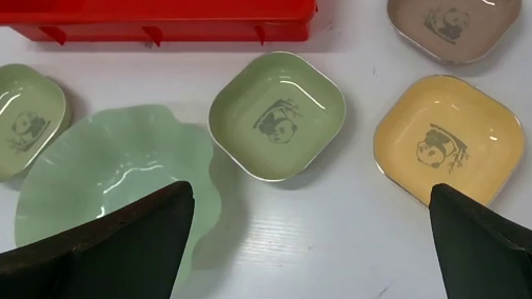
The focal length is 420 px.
Q: To get the scalloped pale green dish at (120, 155) more centred, should the arm rotate the camera a bit right?
A: no
Q: Which way should the yellow dish at (448, 134) slide to get farther from the centre of the photo, right or left?
A: right
